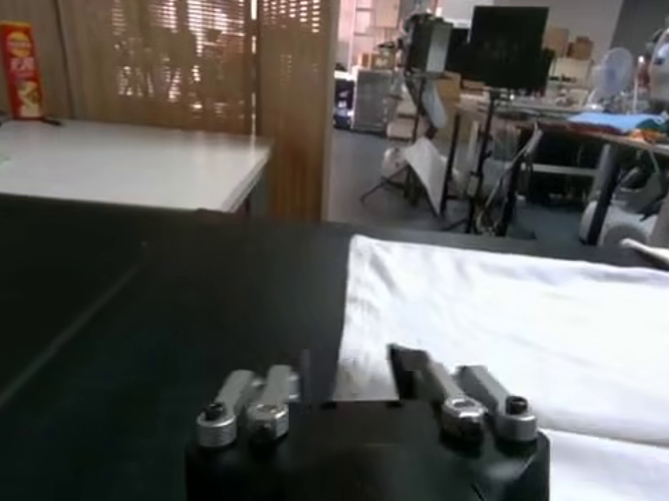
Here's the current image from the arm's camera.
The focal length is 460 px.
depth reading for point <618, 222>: 2.5 m
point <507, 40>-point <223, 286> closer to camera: point <223, 286>
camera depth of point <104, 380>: 0.3 m
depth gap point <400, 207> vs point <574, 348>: 3.0 m
